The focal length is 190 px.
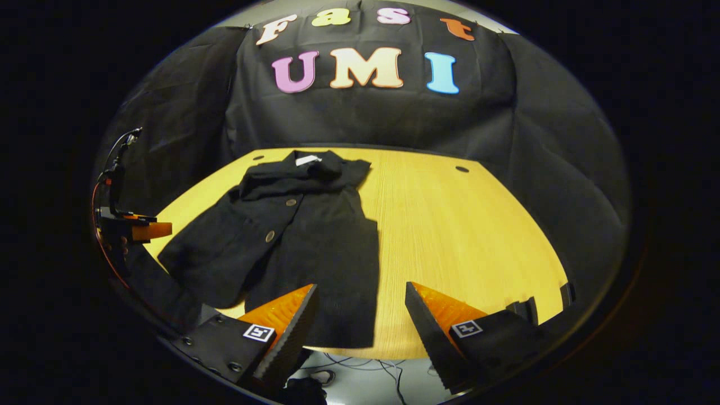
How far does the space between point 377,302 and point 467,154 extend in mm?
1008

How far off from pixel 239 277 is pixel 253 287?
0.027m

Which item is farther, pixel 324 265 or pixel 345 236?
pixel 345 236

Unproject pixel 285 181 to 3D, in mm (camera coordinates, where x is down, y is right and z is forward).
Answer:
(-100, -161, 397)

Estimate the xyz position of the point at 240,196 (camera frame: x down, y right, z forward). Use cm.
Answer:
(-6.3, -27.1, 37.2)

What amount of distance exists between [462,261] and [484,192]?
317 mm

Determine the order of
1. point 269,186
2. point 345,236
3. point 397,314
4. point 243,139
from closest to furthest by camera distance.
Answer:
point 397,314 < point 345,236 < point 269,186 < point 243,139

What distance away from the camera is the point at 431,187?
440mm

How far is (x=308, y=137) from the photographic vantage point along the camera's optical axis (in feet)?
3.028

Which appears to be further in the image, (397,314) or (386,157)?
(386,157)

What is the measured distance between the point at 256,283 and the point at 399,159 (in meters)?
0.609

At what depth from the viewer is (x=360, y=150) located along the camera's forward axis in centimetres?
72.0

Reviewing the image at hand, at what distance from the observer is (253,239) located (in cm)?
27.0

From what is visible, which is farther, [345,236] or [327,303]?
[345,236]

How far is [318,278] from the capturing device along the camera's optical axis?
0.223 metres

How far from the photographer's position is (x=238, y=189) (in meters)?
0.381

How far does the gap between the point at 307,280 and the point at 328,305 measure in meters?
0.048

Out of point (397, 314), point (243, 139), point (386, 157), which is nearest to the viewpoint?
point (397, 314)

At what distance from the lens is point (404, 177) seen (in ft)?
1.608

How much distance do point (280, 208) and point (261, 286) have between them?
19.2 cm

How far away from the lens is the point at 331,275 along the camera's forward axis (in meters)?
0.227

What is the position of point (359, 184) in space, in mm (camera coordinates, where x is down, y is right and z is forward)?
(-102, 10, 454)

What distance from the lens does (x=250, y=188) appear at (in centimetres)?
39.2
